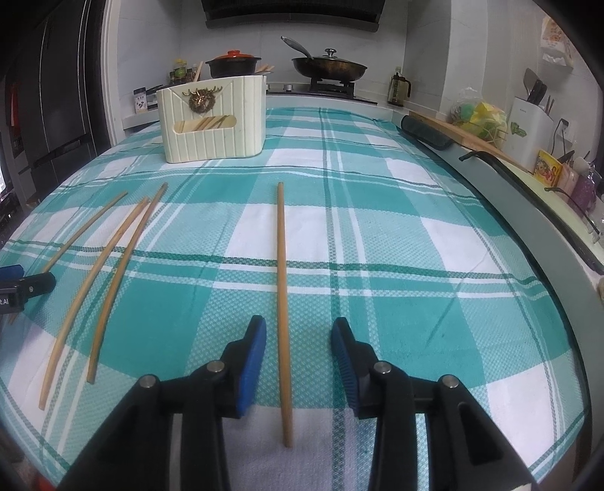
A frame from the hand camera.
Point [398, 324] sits 12.8 cm from the camera.
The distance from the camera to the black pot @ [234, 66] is 68.5 cm.
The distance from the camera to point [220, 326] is 12.3 cm.
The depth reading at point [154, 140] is 43.0 cm.
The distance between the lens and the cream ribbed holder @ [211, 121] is 26.4 cm.
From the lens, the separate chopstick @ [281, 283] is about 14.7 cm away.
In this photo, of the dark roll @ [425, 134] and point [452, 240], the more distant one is the dark roll @ [425, 134].
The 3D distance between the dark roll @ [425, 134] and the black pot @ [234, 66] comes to 80.6 cm.
